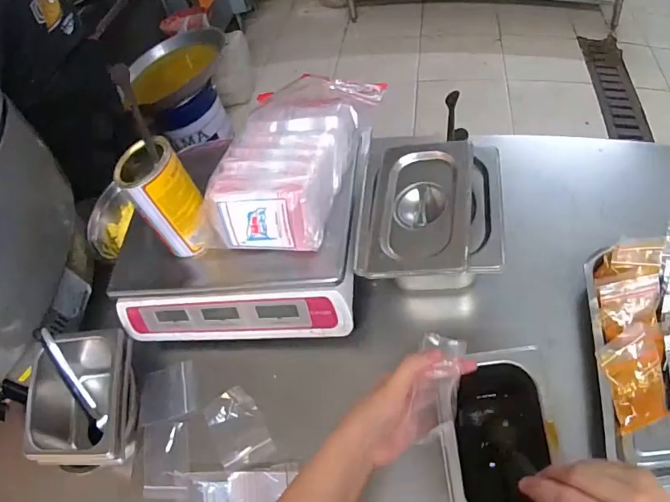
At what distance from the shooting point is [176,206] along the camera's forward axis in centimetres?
53.3

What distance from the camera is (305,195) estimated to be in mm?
518

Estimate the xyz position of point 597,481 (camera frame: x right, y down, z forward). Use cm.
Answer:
(16.6, 14.8, 26.0)

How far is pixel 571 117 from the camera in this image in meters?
1.800

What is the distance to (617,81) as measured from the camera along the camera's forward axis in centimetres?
191.4

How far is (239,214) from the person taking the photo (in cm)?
53.9

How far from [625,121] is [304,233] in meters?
1.816

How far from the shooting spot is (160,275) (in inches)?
24.32

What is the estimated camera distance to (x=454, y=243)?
520 millimetres

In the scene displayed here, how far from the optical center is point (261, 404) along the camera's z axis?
1.886 feet

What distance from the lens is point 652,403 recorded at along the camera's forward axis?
449 mm

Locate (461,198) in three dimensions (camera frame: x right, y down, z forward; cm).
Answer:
(13.8, -5.9, 53.2)

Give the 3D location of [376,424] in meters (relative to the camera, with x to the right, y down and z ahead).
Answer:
(0.032, 0.142, 0.389)
